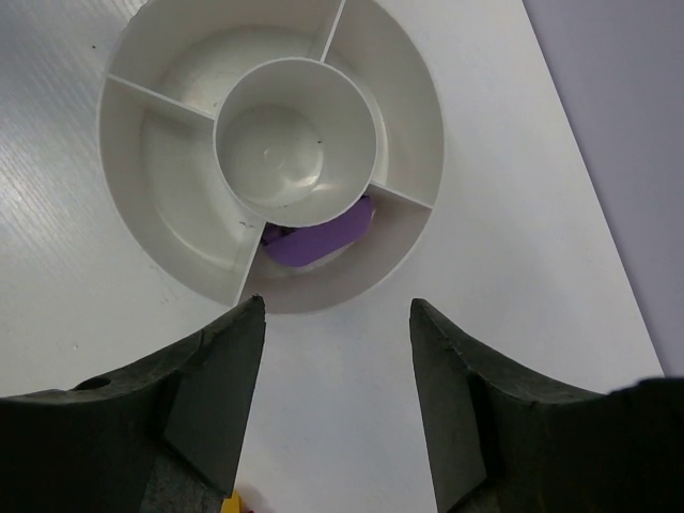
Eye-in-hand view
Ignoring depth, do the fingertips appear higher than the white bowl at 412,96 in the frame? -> No.
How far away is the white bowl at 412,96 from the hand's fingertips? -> It's 4.8 inches.
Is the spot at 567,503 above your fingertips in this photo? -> No.
